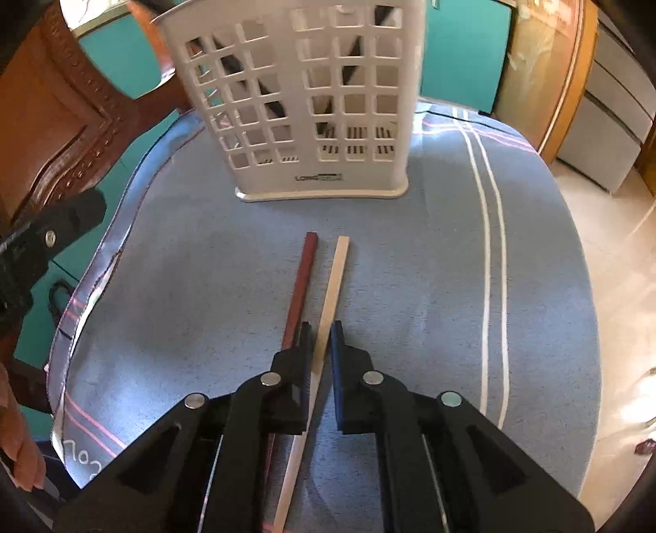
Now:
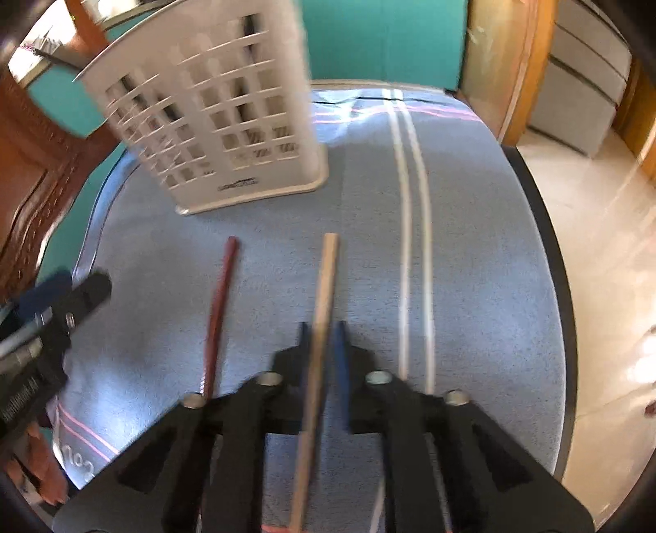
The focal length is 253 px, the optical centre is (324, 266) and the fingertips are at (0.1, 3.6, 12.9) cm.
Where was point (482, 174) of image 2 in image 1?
[542, 205]
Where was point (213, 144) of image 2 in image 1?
[307, 129]
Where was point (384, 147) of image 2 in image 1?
[461, 166]
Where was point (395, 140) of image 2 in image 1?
[472, 161]
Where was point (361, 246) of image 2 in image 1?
[447, 261]
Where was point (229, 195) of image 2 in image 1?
[305, 187]
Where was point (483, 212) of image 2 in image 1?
[544, 240]
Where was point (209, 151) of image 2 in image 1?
[298, 135]
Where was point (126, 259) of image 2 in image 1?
[169, 242]
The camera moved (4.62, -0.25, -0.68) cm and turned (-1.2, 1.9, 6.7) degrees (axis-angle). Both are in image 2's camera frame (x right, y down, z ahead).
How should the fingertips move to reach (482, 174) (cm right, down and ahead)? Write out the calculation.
Match in image 1: (542, 205)
Lens distortion: too large to triangulate
Estimated depth ≈ 15.2 cm
Right of the camera ≈ 11.8 cm
Down from the camera ≈ -6.8 cm
Offset = (right, down, depth) − fingertips = (11.8, -6.8, 15.2) − (0.1, 3.6, 12.9) = (11.7, -10.4, 2.3) cm
If I closed now, would that point be between the fingertips? no
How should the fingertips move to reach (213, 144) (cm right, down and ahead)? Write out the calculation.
Match in image 1: (307, 129)
Lens distortion: too large to triangulate
Estimated depth ≈ 13.6 cm
Right of the camera ≈ -7.0 cm
Down from the camera ≈ -7.7 cm
Offset = (right, down, depth) − fingertips = (-7.0, -7.7, 13.6) − (0.1, 3.6, 12.9) = (-7.1, -11.3, 0.7) cm
If I closed now, would that point be between the fingertips? no
